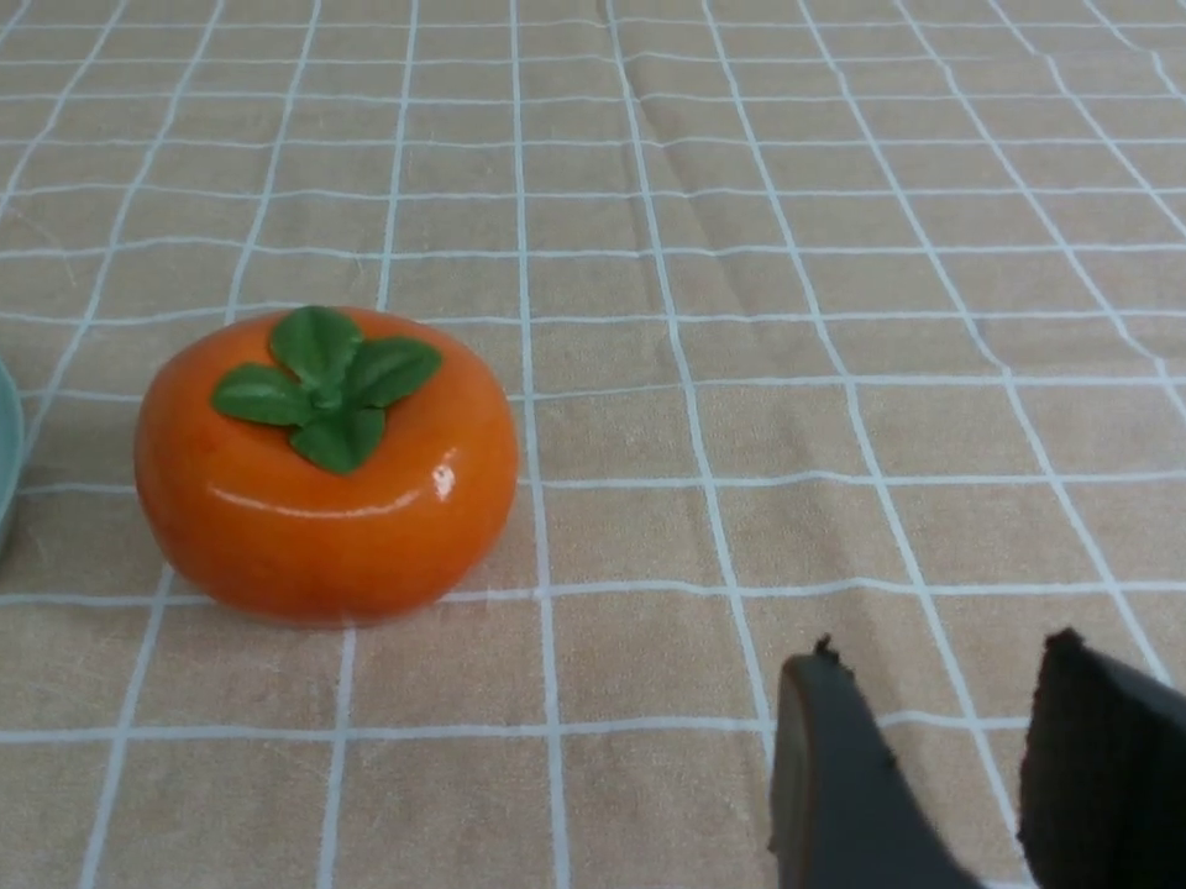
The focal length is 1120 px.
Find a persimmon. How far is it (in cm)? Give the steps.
Position in the image: (324, 427)
Opposite edges: (135, 466), (517, 466)
Apparent size = 517 - 135 = 382 px
Real size ≈ 8.6 cm
Depth = focal length × real size / apparent size = 1120 × 8.6 / 382 = 25.2 cm
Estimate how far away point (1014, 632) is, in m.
0.27
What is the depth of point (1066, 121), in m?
0.46
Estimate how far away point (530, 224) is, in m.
0.41
